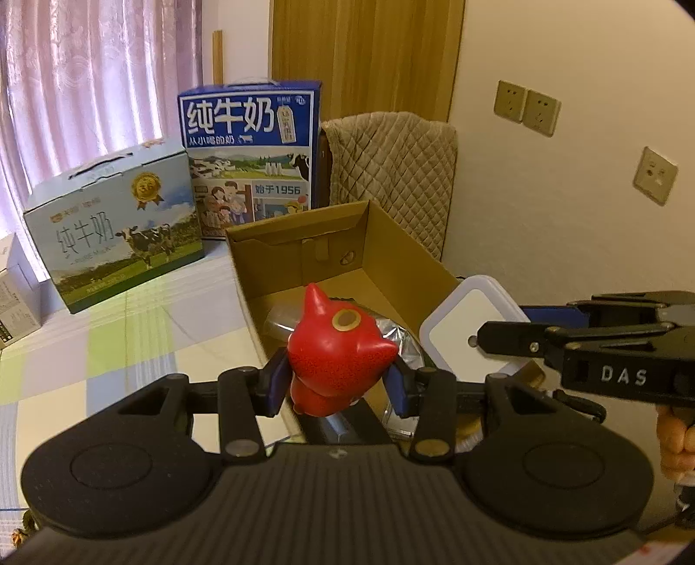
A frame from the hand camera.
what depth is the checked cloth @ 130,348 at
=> 38.2 centimeters
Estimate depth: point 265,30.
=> 45.9 centimeters
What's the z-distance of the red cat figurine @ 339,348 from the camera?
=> 12.6 centimeters
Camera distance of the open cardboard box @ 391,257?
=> 44.5 centimeters
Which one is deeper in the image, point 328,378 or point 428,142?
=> point 428,142
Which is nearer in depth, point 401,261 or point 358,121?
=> point 401,261
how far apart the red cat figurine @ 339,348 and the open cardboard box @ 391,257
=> 33.2 centimeters
